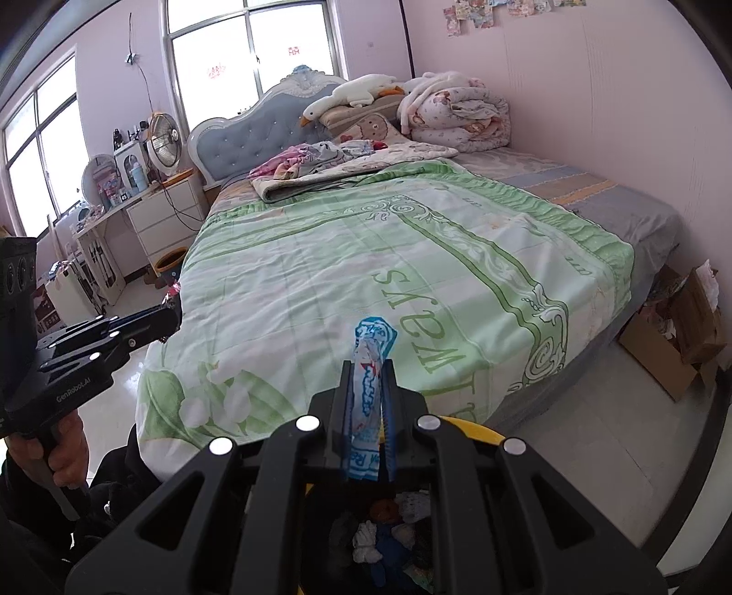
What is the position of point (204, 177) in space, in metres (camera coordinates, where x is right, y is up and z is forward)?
(-1.329, 0.973, 1.855)

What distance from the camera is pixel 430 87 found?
1.282 meters

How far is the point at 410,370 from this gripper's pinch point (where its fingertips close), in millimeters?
212

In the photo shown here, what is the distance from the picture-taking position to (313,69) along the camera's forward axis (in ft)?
5.593

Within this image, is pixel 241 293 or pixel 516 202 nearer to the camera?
pixel 241 293

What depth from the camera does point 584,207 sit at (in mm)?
652

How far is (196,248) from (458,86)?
5.166 ft

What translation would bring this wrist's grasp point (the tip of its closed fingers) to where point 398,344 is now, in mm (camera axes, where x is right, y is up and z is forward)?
(38, -24, 225)

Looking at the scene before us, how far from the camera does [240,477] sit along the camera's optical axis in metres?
0.061

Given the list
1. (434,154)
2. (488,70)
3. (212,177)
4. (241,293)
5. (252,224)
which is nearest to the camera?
(241,293)

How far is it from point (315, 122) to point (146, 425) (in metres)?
2.171

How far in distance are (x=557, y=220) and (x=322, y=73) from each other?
2.218m

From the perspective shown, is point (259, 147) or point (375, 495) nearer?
point (375, 495)

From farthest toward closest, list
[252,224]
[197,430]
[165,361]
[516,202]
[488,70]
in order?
1. [488,70]
2. [252,224]
3. [516,202]
4. [165,361]
5. [197,430]

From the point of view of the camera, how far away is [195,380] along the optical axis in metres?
0.322

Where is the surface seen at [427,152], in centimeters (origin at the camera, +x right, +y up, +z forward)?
(27.8, 68.1, 117.8)

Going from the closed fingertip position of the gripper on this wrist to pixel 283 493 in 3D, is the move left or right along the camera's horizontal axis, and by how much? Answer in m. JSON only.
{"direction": "left", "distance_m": 0.020}

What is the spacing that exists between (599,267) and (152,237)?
2461 mm

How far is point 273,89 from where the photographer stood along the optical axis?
5.579 feet

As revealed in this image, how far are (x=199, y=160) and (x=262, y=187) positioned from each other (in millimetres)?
1333

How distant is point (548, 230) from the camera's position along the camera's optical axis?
52.9 cm

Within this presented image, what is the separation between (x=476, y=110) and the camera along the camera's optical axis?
124.2 cm

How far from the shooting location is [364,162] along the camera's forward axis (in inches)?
43.66

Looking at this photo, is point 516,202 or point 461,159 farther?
point 461,159

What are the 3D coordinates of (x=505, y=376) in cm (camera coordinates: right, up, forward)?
(17.7, -10.2, 32.2)

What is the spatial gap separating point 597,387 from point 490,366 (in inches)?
33.19

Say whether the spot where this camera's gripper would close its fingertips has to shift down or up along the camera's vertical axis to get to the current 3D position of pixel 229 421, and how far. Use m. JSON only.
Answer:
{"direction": "down", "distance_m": 0.115}
